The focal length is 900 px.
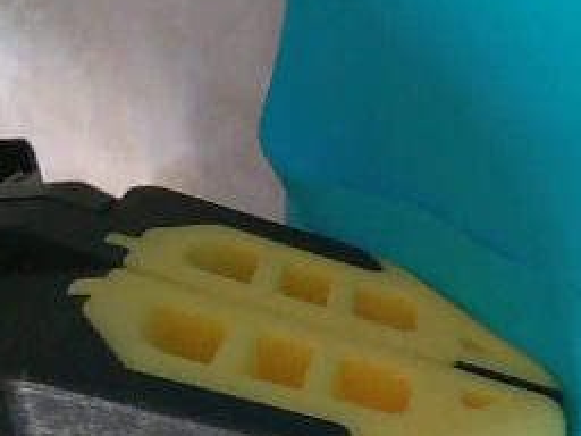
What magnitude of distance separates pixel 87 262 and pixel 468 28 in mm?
59

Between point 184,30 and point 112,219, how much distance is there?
0.062 m

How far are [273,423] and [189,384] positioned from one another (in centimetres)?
1.0

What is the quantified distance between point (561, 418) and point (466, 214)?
0.106 feet

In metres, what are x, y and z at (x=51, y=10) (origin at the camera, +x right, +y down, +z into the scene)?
(-0.056, -0.049, 0.232)

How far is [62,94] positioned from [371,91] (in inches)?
4.77

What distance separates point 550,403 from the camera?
0.374ft

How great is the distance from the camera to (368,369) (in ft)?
0.368

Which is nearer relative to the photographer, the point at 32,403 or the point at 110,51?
the point at 32,403

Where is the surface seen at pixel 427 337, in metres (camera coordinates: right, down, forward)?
(0.019, 0.016, 0.121)

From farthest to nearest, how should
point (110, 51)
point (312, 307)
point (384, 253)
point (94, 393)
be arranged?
point (110, 51)
point (384, 253)
point (312, 307)
point (94, 393)

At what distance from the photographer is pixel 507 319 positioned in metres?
0.124

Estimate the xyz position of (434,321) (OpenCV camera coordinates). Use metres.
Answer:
(0.020, 0.015, 0.125)

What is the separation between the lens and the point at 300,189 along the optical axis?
6.28 inches

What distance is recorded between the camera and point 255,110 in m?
0.168

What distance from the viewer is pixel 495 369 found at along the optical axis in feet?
0.387

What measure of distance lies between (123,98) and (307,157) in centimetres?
7.0

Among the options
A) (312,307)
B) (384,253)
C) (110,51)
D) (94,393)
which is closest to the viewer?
(94,393)

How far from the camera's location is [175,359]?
10.4 centimetres

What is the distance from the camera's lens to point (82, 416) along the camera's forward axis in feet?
0.316

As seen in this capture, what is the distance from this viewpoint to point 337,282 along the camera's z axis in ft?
0.423

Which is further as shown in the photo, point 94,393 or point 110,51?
point 110,51

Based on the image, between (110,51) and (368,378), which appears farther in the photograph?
(110,51)
